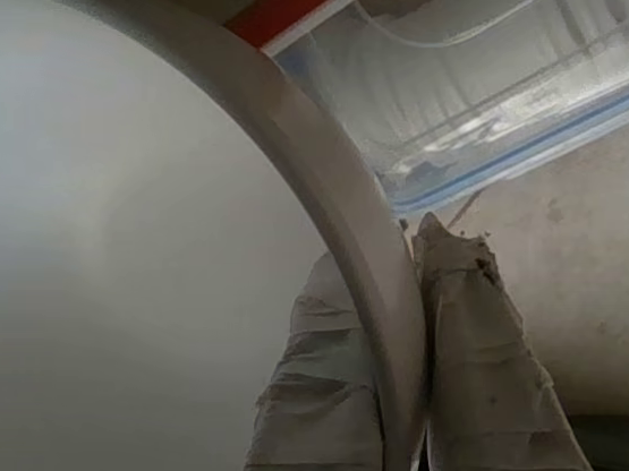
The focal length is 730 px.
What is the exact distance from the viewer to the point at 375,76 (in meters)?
0.380

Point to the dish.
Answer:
(40,280)

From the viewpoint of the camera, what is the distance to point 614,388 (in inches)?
26.26

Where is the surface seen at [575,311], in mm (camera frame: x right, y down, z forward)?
(240, 71, 661)

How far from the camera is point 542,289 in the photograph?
2.187 feet

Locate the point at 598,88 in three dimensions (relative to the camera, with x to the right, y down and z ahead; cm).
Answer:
(13.1, -6.7, 33.9)

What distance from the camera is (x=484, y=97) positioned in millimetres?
357

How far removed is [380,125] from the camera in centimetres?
38.3

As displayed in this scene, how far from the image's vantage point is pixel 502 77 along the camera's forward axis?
0.350 meters

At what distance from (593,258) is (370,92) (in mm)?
351

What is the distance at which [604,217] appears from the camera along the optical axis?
62.6 cm

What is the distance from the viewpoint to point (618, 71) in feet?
1.090
